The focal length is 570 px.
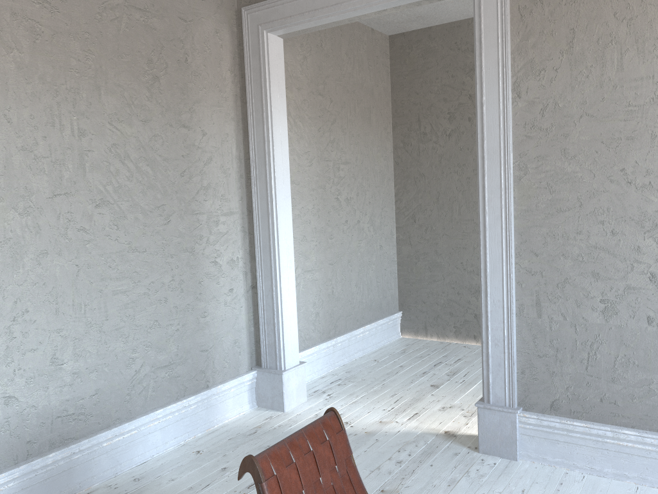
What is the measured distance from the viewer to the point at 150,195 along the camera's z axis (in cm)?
356

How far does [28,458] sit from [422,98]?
15.5 feet

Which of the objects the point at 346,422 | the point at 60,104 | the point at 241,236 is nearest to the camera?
the point at 60,104

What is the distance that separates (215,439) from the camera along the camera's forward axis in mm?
3806

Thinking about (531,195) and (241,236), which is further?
(241,236)

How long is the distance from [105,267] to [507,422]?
2.51 m

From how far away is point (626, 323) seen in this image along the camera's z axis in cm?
298

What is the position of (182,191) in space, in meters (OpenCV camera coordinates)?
(-1.14, -0.37, 3.78)

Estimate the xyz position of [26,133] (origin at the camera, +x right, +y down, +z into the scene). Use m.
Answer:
(-1.68, -0.58, 2.92)

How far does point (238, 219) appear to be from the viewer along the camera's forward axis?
4.23 metres

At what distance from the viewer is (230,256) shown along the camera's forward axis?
13.7 ft

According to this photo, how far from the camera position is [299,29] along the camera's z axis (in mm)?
4017

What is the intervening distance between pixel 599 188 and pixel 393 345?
11.3ft

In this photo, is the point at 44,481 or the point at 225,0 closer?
the point at 44,481

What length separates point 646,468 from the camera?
117 inches

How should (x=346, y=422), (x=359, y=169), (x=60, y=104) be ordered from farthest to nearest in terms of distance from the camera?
(x=359, y=169)
(x=346, y=422)
(x=60, y=104)

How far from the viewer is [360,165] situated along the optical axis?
5684 millimetres

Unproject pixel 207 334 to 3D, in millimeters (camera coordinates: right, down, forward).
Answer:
(-1023, 609, 3978)

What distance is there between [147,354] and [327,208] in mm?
2197

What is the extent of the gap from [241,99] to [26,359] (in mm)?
2294

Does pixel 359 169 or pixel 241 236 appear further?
pixel 359 169

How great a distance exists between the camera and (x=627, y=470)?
3026 mm

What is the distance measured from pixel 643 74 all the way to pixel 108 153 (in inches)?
115
